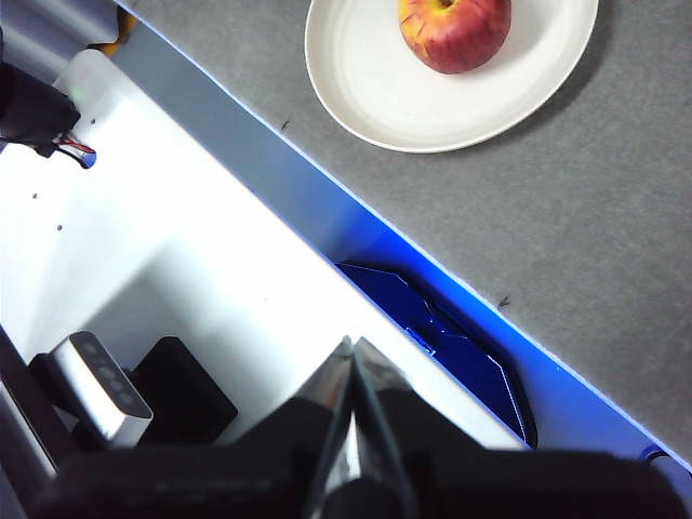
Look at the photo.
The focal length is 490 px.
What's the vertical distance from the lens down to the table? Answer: ~329 millimeters
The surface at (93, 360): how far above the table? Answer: ~92 millimeters
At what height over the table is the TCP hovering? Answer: ~200 millimeters
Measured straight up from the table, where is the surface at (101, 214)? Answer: ~0 millimeters
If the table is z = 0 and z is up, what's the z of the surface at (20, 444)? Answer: ~131 millimeters
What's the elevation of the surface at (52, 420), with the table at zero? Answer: ~118 millimeters
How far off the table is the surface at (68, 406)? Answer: ~101 millimeters
